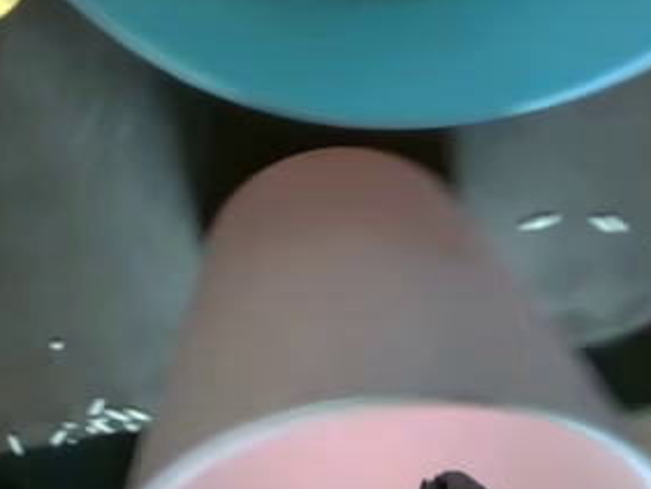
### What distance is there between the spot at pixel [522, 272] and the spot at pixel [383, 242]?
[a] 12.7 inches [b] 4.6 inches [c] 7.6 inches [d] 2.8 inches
[d] 2.8 inches

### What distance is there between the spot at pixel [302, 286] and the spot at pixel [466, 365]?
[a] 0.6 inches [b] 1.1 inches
[b] 1.1 inches

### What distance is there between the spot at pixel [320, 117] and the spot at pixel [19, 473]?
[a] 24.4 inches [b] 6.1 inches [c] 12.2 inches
[b] 6.1 inches

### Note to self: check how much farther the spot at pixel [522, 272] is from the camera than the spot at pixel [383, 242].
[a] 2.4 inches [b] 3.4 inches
[a] 2.4 inches

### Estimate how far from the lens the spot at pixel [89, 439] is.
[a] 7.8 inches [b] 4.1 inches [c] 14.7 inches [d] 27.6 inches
[a] 7.8 inches

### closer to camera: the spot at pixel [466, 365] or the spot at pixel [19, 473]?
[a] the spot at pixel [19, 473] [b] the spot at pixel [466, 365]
[b] the spot at pixel [466, 365]

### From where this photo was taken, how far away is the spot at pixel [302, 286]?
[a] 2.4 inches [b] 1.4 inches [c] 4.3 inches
[c] 4.3 inches

